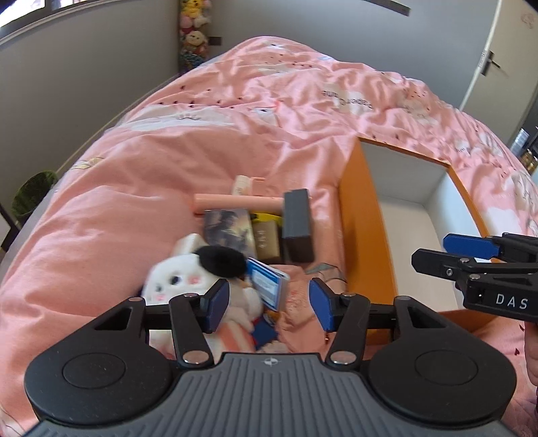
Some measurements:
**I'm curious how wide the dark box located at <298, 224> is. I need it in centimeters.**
3.9 centimeters.

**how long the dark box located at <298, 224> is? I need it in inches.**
4.1 inches.

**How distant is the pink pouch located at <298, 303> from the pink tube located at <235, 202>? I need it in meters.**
0.164 meters.

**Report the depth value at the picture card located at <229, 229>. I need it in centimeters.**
32.1 centimeters.

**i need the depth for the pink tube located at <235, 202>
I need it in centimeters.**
35.2 centimeters.

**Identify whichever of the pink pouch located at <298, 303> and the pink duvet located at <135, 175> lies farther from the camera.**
The pink pouch.

